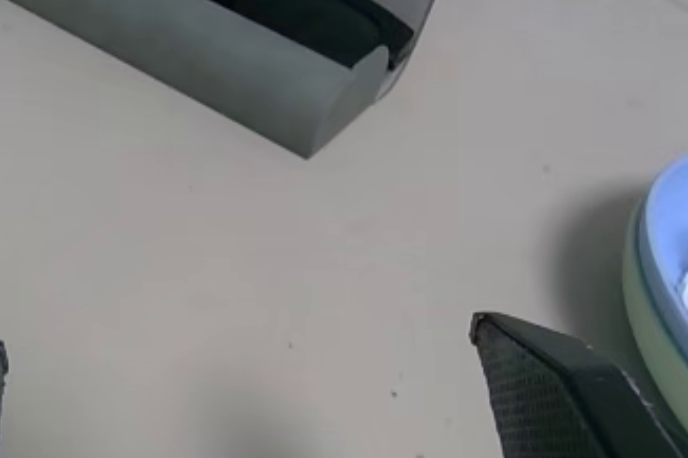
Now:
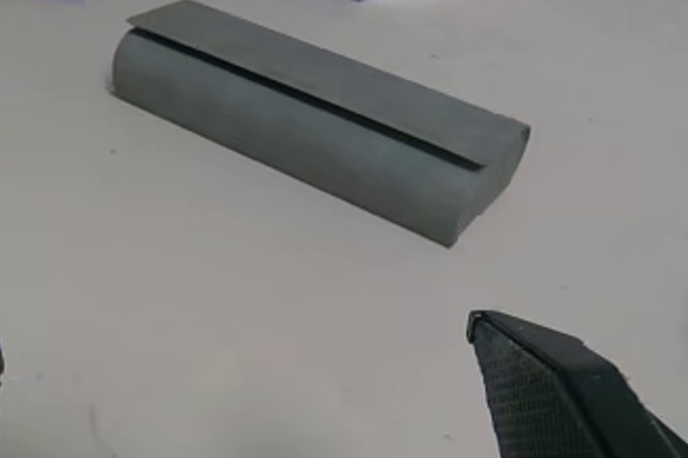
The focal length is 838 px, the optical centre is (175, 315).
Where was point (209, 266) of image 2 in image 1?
[65, 166]
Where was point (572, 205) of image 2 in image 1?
[437, 130]
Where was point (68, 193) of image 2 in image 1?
out of view
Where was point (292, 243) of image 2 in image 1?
[153, 148]
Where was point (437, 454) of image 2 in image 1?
[275, 360]
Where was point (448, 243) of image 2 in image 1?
[306, 154]
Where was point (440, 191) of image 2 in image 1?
[304, 102]
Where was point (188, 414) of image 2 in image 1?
[27, 311]
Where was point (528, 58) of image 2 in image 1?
out of view
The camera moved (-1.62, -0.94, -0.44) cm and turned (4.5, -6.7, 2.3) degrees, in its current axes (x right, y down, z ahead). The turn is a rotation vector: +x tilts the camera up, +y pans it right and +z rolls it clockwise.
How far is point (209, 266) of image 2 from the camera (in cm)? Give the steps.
Same point in image 1: (65, 166)
Lens distortion: small
Without the rotation = (65, 166) rotated by (-4.5, 6.7, -2.3) degrees = (160, 237)
Parallax in x = 160 - 209 = -49 px
Pixels from centre = 160 - 175 = -15 px
Depth = (focal length * move right - pixels from centre * move ahead) / parallax = (838 * (-1.62) - (-15) * (-0.44)) / (-49) = (-1357.56 - 6.6) / (-49) = -1364.16 / (-49) = 27.8 cm
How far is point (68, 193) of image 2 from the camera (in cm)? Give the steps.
Same point in image 1: out of view, so can't triangulate
Estimated depth: about 29.7 cm
